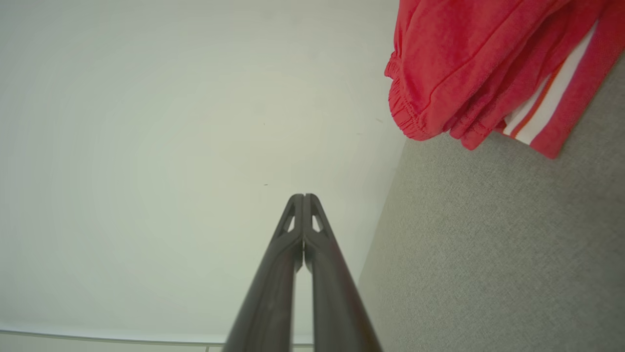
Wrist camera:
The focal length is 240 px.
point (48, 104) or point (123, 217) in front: Point (48, 104).
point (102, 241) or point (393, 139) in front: Point (393, 139).
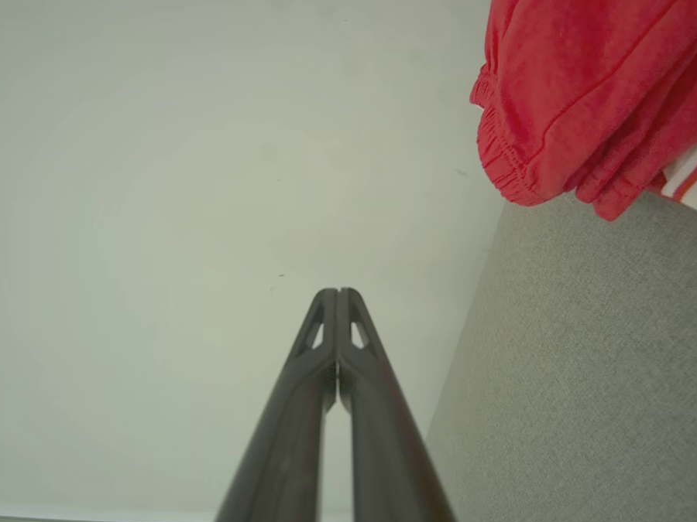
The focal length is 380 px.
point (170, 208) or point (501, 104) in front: Point (501, 104).
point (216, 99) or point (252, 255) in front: Point (216, 99).
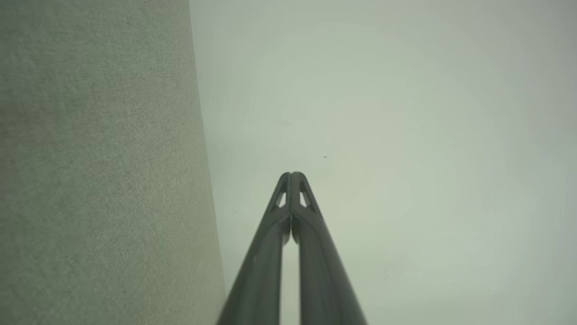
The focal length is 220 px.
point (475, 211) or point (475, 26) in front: Point (475, 26).
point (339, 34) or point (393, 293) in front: Point (339, 34).
